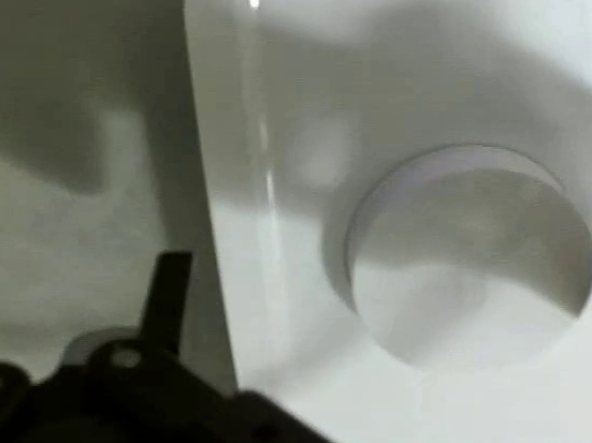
[request] the spot at <319, 264> further from lens than the spot at <335, 6>
[reply] Yes
[request] Guess how far the spot at <149, 322> is from the lens. Use mm. Roughly is fine. Write numbers in words.
[reply] One hundred twenty-eight millimetres
[request] 200 millimetres — is the spot at <417, 60> closer than that to the camera?
[reply] Yes
[request] In the actual world, the spot at <494, 191> is how far from the spot at <319, 264>? Use mm. Roughly is fine. Write numbers in words.
[reply] Forty millimetres
[request] What's the depth of the spot at <568, 124> in this frame? Use mm. Roughly is fine. Write numbers in words.
[reply] One hundred fifty-nine millimetres
[request] What is the true 3D distance from the spot at <417, 60> to the spot at <580, 33>? Use mm. Roughly is fine. Write numbers in words.
[reply] Thirty-one millimetres
[request] Guess how far the spot at <580, 33> is from the lens. Use mm. Roughly is fine. Write numbers in words.
[reply] One hundred fifty-one millimetres
[request] 120 millimetres — is the spot at <494, 191> closer than that to the camera?
[reply] No
